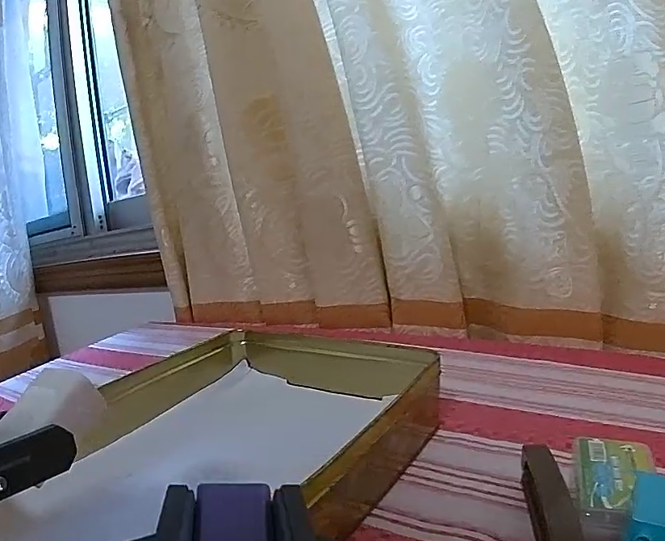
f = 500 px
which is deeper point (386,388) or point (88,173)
point (88,173)
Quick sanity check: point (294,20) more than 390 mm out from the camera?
yes
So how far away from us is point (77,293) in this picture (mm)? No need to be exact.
908 mm
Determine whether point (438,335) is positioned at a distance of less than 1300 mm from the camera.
yes
